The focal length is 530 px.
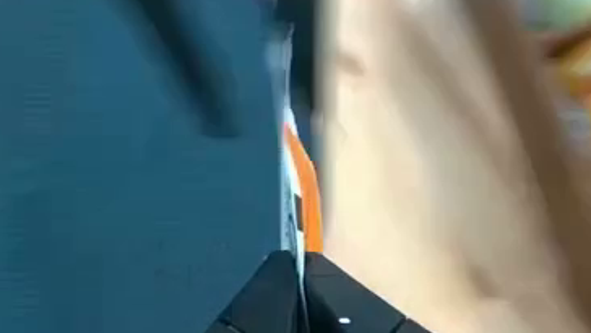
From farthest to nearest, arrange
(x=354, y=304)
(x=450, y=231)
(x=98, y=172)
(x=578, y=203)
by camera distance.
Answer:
(x=98, y=172) → (x=450, y=231) → (x=578, y=203) → (x=354, y=304)

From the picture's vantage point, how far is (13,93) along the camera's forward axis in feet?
1.107

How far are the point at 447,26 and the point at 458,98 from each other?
4.6 centimetres

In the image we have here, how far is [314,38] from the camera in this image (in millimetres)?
112

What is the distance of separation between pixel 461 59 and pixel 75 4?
0.252 meters

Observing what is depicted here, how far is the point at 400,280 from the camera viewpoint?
0.941 feet

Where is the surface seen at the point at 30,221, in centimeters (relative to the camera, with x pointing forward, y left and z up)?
(31.3, 16.5, -3.4)

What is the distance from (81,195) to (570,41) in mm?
282

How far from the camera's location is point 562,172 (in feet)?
0.918

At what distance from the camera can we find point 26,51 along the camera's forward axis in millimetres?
345

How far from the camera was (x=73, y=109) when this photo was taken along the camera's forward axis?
1.083 feet

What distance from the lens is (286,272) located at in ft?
0.305

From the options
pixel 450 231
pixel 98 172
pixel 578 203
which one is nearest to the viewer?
pixel 578 203

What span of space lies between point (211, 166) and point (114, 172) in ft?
0.202

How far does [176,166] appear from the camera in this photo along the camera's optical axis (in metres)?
0.314

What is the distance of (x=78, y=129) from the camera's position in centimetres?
32.6

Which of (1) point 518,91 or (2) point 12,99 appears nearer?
(1) point 518,91

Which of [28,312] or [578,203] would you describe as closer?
[578,203]

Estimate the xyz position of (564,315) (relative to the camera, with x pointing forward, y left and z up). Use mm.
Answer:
(275, -136, -76)

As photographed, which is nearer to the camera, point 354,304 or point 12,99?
point 354,304

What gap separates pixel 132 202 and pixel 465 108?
0.661ft

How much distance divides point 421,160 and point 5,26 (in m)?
0.290

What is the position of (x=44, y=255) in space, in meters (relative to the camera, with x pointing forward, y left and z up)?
(0.307, 0.152, -0.054)
